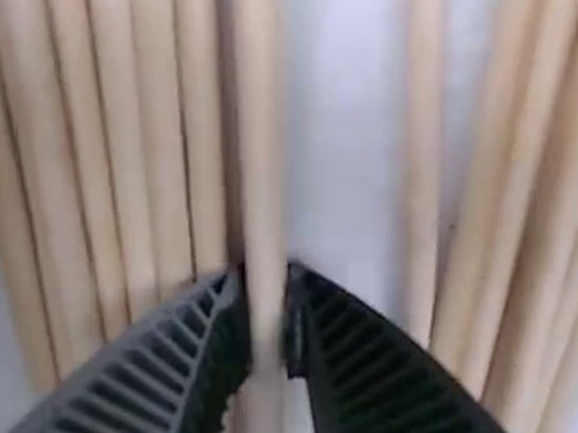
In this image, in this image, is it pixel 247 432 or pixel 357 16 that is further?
pixel 247 432

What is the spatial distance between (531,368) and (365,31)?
0.090 metres

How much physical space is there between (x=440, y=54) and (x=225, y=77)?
49 millimetres

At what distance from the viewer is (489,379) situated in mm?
170

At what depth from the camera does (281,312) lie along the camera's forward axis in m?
0.157

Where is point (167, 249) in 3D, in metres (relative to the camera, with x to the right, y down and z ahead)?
(-0.025, 0.007, 0.152)

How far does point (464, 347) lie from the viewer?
0.536ft

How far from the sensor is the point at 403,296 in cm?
15.8

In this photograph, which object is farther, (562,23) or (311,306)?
(311,306)

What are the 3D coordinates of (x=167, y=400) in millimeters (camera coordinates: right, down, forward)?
(-21, 32, 130)

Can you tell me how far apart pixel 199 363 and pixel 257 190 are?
3.4cm

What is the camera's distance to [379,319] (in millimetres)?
146

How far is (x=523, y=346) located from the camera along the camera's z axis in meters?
0.159

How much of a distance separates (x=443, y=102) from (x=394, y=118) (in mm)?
10

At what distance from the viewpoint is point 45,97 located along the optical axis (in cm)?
13.5

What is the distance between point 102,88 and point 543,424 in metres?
0.116

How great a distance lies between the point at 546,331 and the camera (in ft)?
0.498

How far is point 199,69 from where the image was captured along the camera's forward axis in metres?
0.134

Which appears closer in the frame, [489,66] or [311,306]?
[489,66]

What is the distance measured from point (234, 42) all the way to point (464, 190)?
55 millimetres

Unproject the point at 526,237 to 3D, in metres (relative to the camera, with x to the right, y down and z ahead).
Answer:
(0.046, 0.004, 0.142)
